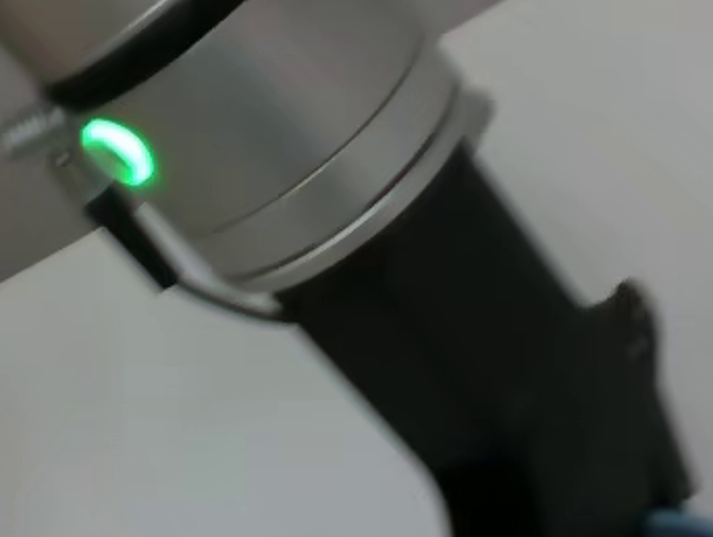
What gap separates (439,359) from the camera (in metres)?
0.24

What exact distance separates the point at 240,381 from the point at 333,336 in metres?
0.31

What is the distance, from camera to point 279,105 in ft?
0.69

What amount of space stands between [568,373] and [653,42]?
0.40 m

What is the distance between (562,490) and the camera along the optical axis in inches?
10.06

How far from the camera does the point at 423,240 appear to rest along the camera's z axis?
0.743 feet

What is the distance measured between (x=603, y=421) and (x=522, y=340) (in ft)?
0.10

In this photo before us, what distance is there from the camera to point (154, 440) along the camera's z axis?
540 millimetres

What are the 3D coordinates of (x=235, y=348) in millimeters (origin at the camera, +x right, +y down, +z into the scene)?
(-54, 36, 566)

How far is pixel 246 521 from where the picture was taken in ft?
1.59

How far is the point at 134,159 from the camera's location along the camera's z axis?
8.46 inches

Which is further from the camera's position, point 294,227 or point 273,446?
point 273,446

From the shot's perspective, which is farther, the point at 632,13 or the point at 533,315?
the point at 632,13

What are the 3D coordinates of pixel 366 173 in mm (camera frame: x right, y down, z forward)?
(2, -16, 218)

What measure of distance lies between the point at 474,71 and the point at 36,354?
0.868 ft

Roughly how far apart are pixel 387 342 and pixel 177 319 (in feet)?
1.22

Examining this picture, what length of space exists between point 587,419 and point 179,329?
35.9cm

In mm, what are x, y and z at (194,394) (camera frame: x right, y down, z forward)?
(-71, 55, 552)

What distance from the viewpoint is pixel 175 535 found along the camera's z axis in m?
0.49

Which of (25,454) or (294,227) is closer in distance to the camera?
(294,227)

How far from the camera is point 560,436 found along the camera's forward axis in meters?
0.25
